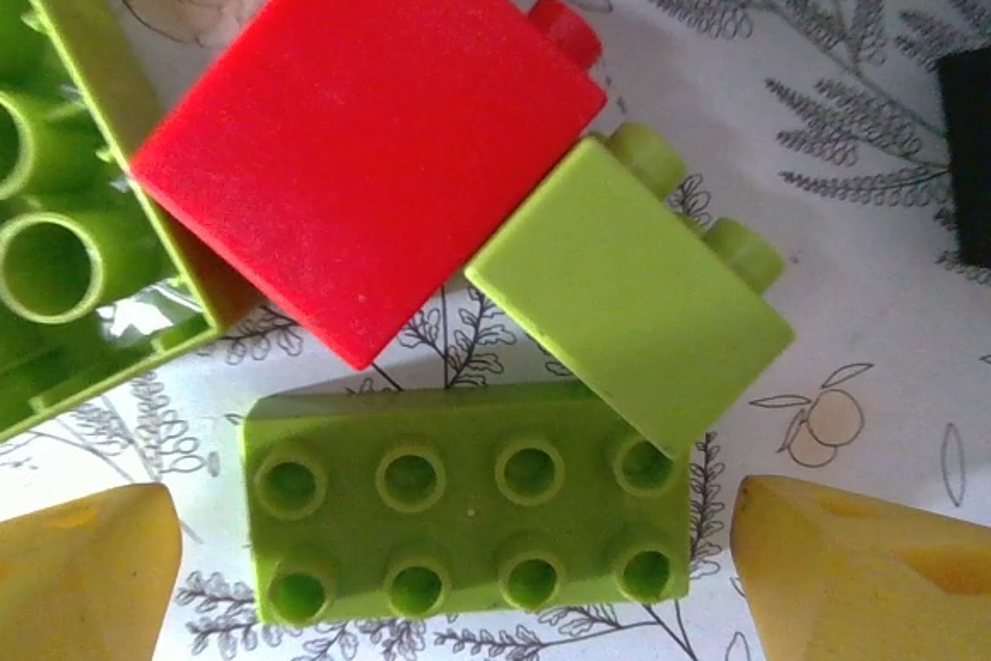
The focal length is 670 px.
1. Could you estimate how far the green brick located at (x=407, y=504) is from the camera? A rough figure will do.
Looks like 4 inches.
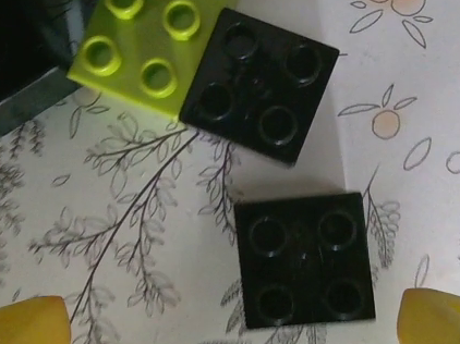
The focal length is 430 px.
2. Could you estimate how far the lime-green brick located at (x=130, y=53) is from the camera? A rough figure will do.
Looks like 4 inches.
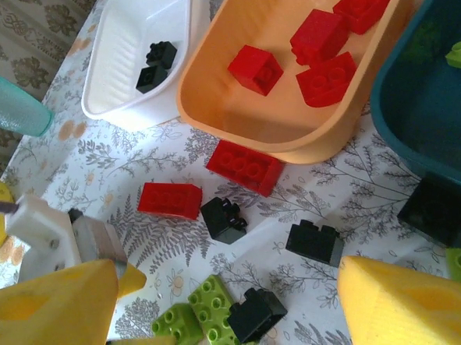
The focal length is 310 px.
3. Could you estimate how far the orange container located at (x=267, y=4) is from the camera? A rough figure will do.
Looks like 13 inches.
